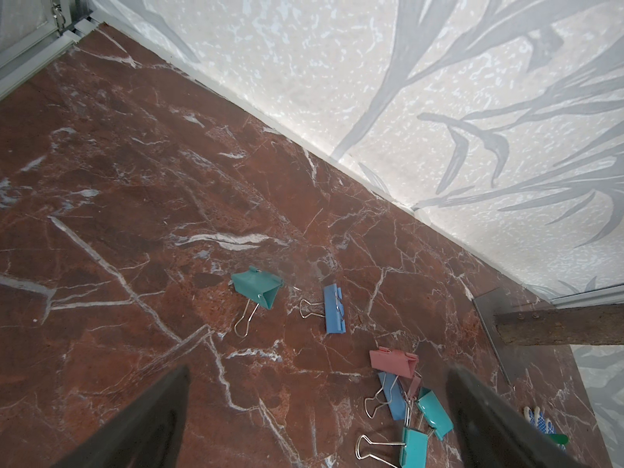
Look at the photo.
the spot at column 330, row 226 distance from the pink clip @ column 392, row 360:
17.7 centimeters
the spot at column 8, row 334 distance to camera:
17.9 centimeters
farther item, the spot at column 539, row 418 vs the pink clip @ column 392, row 360:
the spot at column 539, row 418
the spot at column 457, row 285 z distance from camera:
49.7 centimeters
est. distance the spot at column 457, row 285 to the spot at column 616, row 94:
33.1 centimeters
the spot at column 616, row 94 z-depth:
33.7 centimeters
